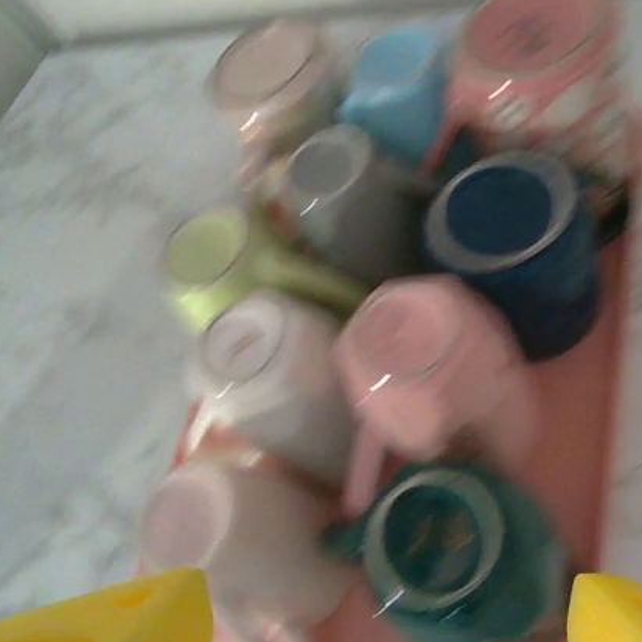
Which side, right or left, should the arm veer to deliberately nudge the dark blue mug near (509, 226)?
right
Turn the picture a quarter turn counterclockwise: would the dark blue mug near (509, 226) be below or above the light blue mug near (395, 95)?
above
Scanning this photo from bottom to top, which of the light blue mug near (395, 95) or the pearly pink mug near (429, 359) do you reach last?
the light blue mug
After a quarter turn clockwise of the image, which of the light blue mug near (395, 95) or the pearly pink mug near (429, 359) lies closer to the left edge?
the pearly pink mug
